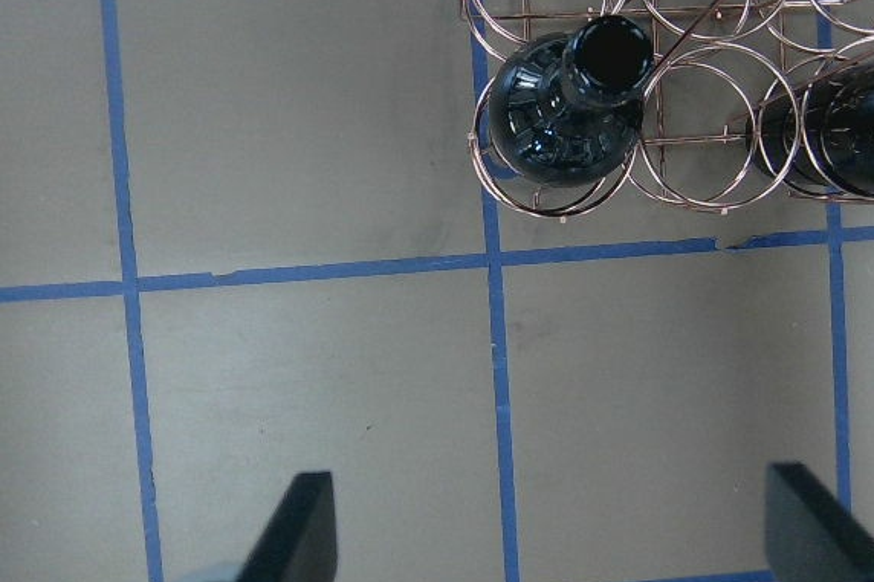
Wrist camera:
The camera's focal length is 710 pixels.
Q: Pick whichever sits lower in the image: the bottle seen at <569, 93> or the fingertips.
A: The fingertips.
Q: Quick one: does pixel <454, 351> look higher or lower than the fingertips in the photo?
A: Higher.
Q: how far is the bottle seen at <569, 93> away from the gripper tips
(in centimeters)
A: 14cm.
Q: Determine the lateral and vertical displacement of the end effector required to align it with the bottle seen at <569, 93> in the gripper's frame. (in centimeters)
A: 2cm right, 10cm up.
